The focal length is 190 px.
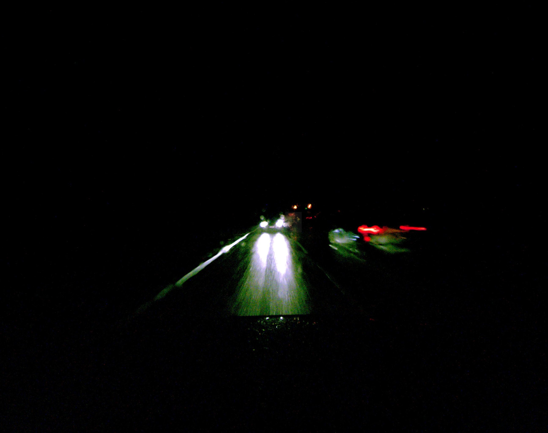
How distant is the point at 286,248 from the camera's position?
9771 mm

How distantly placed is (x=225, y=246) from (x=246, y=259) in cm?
256

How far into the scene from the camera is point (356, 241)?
20.6 ft

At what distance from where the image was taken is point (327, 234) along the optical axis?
53.9 feet

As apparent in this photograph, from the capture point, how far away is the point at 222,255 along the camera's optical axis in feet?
27.3

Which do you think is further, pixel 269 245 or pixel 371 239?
pixel 269 245

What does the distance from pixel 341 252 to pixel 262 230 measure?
16.2 meters

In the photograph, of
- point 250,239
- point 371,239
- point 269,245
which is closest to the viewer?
point 371,239

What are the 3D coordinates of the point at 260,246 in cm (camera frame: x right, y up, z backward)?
(-83, -157, -1086)

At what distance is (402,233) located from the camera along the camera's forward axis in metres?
4.59

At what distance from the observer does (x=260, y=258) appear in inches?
309

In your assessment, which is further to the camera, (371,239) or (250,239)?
(250,239)

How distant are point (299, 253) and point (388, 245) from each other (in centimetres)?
427

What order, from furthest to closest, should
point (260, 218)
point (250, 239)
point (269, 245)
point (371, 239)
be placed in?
point (260, 218)
point (250, 239)
point (269, 245)
point (371, 239)

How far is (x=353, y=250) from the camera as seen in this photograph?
6.60 meters

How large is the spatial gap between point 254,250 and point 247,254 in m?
0.86

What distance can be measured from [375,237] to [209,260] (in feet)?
18.0

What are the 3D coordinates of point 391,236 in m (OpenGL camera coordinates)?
(2.87, -0.44, -4.73)

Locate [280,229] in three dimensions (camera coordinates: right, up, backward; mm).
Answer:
(633, -1285, -21899)

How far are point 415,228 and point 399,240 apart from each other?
505 mm

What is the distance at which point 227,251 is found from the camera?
30.9ft

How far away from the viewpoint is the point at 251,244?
1164 cm

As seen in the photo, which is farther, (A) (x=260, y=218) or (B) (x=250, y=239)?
(A) (x=260, y=218)
